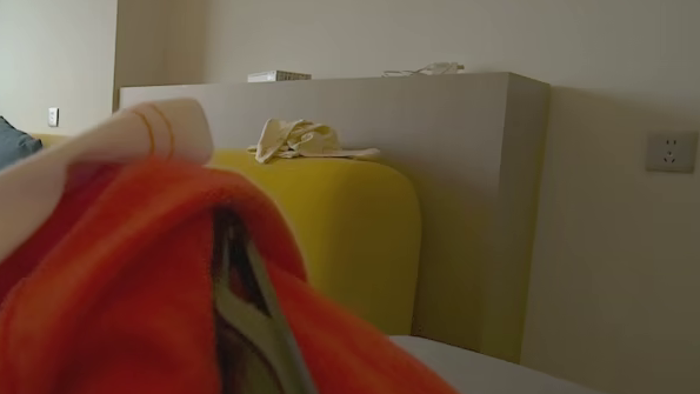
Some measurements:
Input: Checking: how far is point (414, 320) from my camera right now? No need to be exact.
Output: 4 feet
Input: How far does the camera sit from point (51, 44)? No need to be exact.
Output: 7 feet
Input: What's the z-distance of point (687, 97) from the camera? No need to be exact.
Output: 4 feet
